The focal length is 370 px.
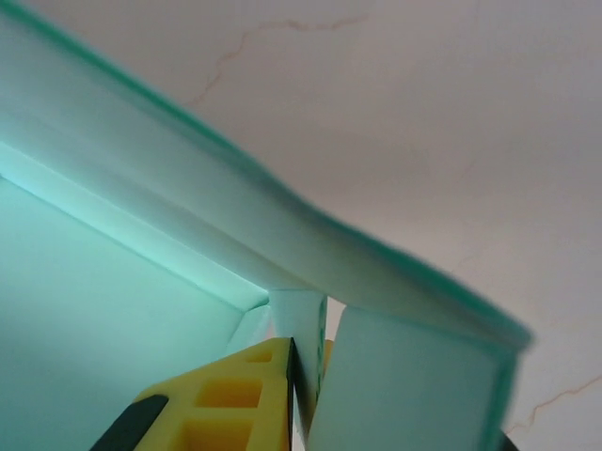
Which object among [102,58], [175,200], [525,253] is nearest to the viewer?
[175,200]

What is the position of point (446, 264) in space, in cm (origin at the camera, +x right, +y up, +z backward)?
(8.3, -2.2, -20.8)

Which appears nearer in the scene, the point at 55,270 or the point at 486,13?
the point at 55,270

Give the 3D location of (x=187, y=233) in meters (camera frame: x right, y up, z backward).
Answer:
(-0.048, -0.003, -0.159)

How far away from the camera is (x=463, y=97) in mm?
213

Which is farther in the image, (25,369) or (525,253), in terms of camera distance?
(525,253)

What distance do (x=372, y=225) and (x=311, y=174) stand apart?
0.143 feet

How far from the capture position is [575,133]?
221mm

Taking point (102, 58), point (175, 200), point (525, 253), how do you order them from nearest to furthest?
point (175, 200) → point (102, 58) → point (525, 253)

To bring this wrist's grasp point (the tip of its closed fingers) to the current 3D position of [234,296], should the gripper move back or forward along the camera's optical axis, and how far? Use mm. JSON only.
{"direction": "forward", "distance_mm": 85}

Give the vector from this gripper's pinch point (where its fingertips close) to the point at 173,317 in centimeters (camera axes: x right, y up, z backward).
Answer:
(-6.3, -1.1, -8.6)

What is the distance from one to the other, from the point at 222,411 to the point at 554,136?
244mm

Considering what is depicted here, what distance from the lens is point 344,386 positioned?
66 mm

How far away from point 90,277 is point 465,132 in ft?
0.703

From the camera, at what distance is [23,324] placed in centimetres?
17.0

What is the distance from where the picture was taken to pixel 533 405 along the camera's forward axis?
211 millimetres

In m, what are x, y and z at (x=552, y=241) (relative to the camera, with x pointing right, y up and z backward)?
(0.150, -0.010, -0.216)

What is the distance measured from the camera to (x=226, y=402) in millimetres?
72

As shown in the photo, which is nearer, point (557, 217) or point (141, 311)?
point (141, 311)

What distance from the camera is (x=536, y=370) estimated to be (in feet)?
0.694

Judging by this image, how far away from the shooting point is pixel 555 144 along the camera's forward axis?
0.219 m

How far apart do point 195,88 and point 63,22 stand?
74mm

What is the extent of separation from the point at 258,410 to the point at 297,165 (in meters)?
0.153

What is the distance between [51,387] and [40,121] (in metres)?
0.121

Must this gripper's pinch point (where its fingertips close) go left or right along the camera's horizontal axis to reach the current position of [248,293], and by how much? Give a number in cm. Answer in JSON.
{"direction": "left", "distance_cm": 2.5}

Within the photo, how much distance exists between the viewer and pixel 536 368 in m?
0.212

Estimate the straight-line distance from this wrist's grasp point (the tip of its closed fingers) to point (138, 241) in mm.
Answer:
115
